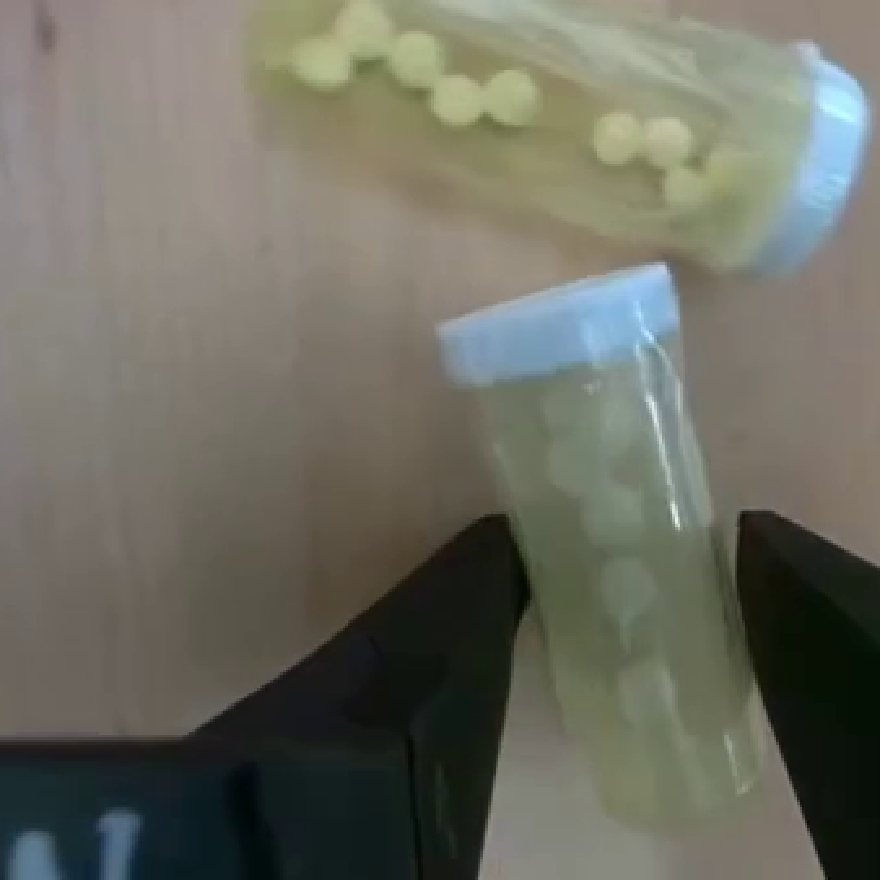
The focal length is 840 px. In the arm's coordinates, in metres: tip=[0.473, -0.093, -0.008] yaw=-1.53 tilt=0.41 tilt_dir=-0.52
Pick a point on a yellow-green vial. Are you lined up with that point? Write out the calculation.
Yellow-green vial: at (608, 543)
Spot straight below the gripper: (633, 554)
Error right in the picture ≈ -0.007 m
Error up in the picture ≈ 0.004 m
Picture right, in the arm's axes = (cos(yaw), sin(yaw)) = (cos(-1.53), sin(-1.53)) = (0.041, -0.999)
Picture up, in the arm's axes = (-sin(yaw), cos(yaw)) = (0.999, 0.041)
Move = error right × picture right + error up × picture up = -0.007 × (0.041, -0.999) + 0.004 × (0.999, 0.041) = (0.004, 0.007) m
Goal = tip + move = (0.473, -0.093) + (0.004, 0.007) = (0.477, -0.086) m
Length of the move = √(0.004² + 0.007²) = 0.008 m
Lined up (within 0.02 m)? 0.008 < 0.02, so yes
